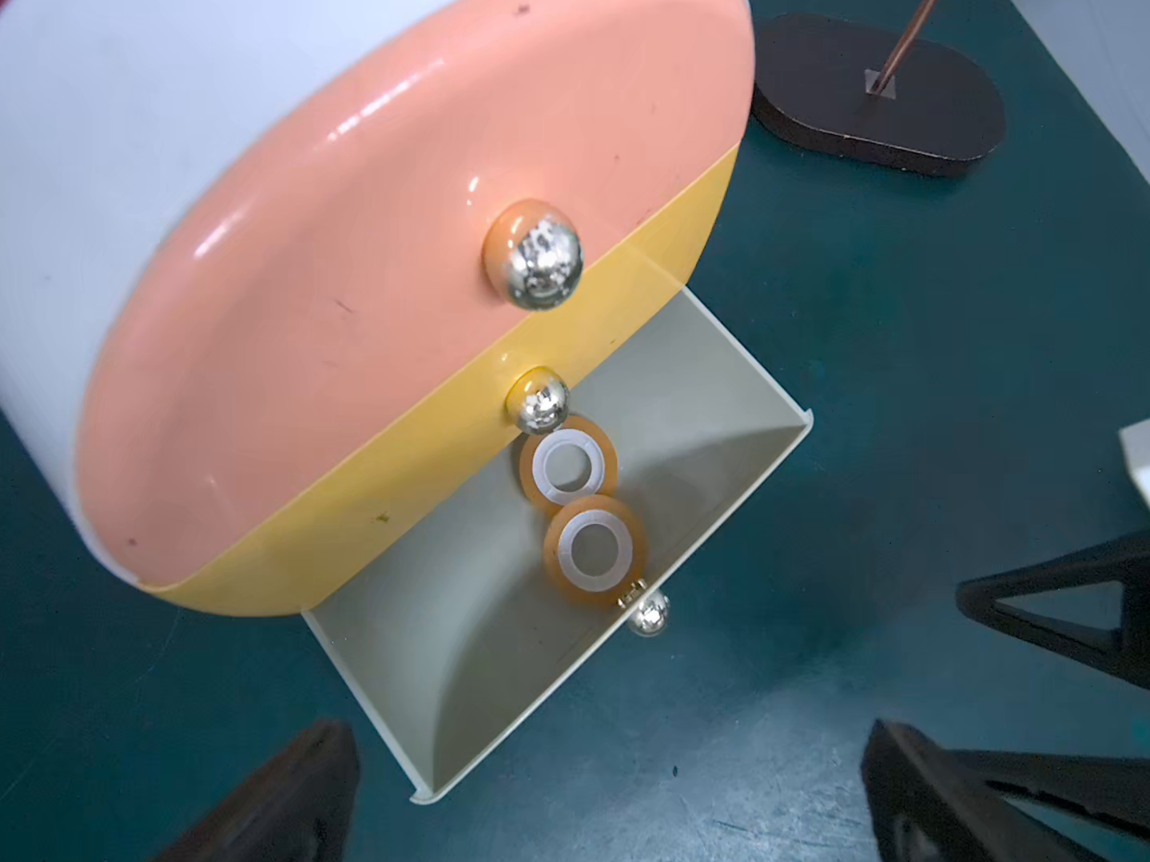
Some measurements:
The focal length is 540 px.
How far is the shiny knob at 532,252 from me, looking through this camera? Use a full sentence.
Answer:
Measured from the camera, the shiny knob at 532,252 is 11.4 cm away.
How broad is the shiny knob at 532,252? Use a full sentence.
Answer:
For the shiny knob at 532,252, the width is 2.1 cm.
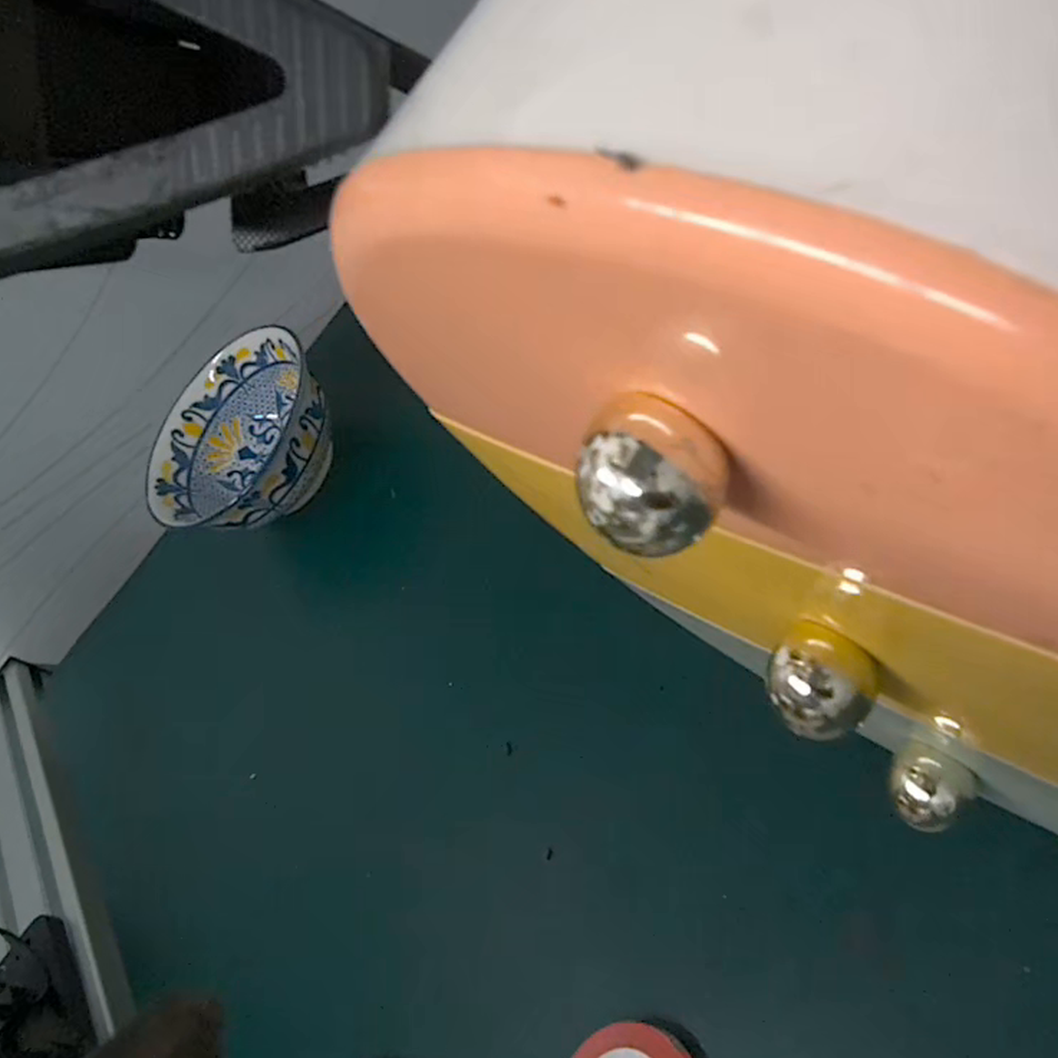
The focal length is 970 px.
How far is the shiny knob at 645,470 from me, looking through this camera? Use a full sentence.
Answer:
Measured from the camera, the shiny knob at 645,470 is 11.1 cm away.
